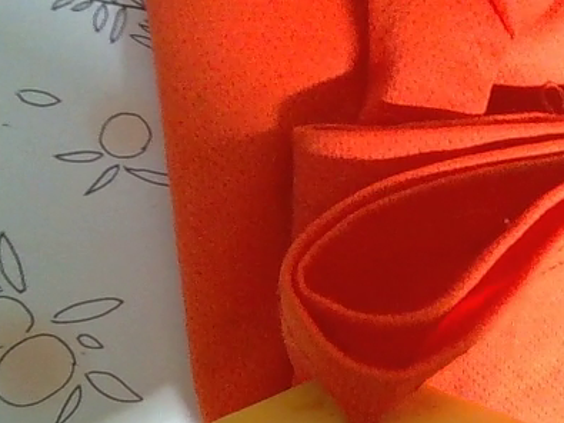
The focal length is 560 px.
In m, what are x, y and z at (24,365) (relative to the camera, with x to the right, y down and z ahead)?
(-0.042, 0.026, 0.099)

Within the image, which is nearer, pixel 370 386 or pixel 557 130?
pixel 370 386

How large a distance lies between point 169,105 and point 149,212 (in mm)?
19

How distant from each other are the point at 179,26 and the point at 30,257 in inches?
1.81

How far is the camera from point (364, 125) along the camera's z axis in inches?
3.98

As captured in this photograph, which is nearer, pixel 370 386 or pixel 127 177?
pixel 370 386

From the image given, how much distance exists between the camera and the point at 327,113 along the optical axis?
0.103 m

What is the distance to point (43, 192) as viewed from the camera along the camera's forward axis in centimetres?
9.8

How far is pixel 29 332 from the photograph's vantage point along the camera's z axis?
99 millimetres

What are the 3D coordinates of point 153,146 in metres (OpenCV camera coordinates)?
(-0.023, -0.012, 0.102)

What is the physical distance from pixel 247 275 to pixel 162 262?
0.016 m

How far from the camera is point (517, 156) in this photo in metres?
0.102

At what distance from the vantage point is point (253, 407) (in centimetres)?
8.0

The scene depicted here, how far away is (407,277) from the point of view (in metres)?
0.096

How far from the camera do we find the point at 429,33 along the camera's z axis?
0.096m

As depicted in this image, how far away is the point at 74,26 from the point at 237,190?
0.127 feet

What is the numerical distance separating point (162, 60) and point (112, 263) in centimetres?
3.6

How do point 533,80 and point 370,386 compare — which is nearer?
point 370,386

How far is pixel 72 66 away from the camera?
98 mm

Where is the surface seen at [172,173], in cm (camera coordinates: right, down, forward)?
(-1.9, -0.7, 10.0)
